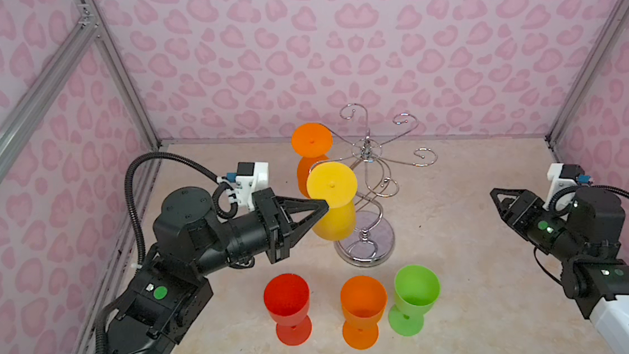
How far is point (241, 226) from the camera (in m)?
0.548
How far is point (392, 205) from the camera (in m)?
1.086
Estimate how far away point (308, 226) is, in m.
0.581
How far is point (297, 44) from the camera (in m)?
1.032
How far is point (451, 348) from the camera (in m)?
0.856
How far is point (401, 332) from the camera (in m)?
0.875
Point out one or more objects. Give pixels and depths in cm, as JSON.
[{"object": "red plastic wine glass", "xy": [287, 297], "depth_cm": 78.8}, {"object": "green plastic wine glass", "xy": [416, 288], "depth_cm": 82.4}]
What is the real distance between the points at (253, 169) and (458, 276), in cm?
57.6
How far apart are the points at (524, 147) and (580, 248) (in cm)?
70.3
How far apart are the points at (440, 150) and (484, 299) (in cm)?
46.7
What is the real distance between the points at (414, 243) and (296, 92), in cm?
50.3
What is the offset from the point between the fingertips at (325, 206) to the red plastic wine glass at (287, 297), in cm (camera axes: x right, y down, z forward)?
-7.5, 18.3, 17.8
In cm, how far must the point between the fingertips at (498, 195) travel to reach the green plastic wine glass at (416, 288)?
23.8
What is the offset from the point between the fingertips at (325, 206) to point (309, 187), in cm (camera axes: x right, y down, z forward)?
-2.4, -2.7, 1.3
